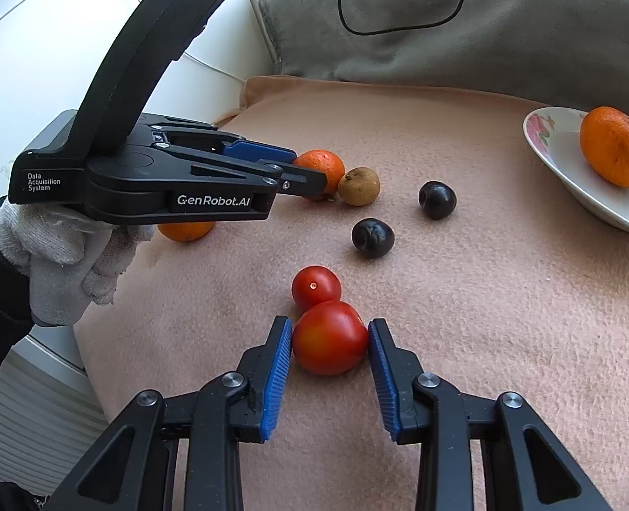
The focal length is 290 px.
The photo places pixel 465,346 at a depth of 4.4 inches.
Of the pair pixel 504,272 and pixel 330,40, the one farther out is pixel 330,40.
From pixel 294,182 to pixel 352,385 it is 4.4 inches.
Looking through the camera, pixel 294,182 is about 6.3 inches away.
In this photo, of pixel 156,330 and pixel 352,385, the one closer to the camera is pixel 352,385.
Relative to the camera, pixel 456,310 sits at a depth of 4.9 inches.
